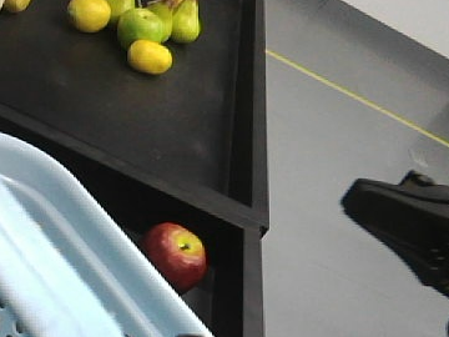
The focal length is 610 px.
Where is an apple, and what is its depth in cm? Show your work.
Location: (171, 245)
Edges: (153, 226), (200, 279)
Span in the image = sqrt((200 - 153)^2 + (279 - 226)^2) = 71 px
True span ≈ 7.1 cm
Depth = focal length * true span / span in the image = 610 * 7.1 / 71 = 61.0 cm
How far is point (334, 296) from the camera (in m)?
2.12
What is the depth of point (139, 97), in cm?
94.3
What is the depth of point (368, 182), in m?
0.38
